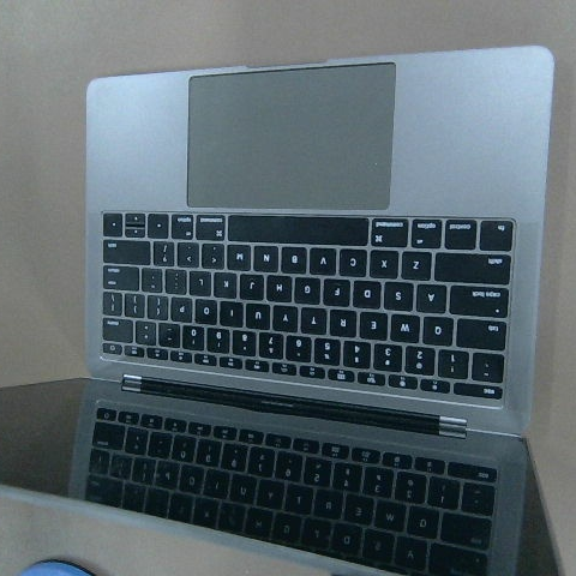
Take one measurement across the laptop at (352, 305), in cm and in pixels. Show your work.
True size ≈ 30.3 cm
Edge pixels: (87, 295), (535, 313)
Size in pixels = √((535 - 87)² + (313 - 295)²) = 448 px
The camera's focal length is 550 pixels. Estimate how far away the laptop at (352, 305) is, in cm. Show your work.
Distance from the camera = focal length × true size / size in pixels = 550 × 30.3 / 448 = 37.2 cm
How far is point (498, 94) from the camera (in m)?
0.304
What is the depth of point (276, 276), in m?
0.352
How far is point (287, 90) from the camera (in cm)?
34.3
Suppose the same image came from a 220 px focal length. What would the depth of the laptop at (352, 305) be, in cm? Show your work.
Distance from the camera = focal length × true size / size in pixels = 220 × 30.3 / 448 = 14.9 cm
